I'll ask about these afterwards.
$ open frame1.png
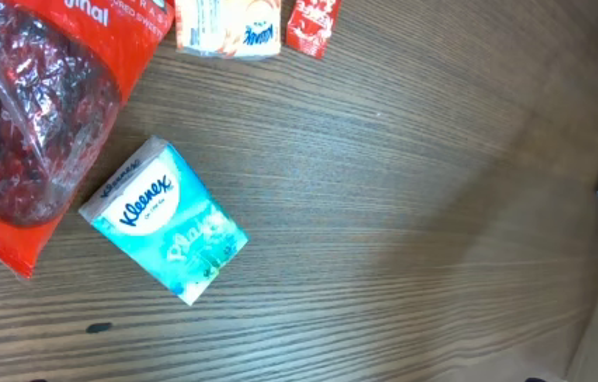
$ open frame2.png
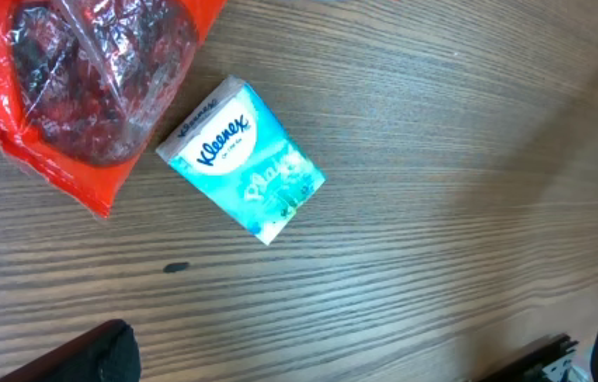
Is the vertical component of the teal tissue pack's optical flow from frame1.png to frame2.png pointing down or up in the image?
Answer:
Up
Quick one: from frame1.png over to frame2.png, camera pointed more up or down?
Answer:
Down
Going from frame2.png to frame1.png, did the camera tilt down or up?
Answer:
Up
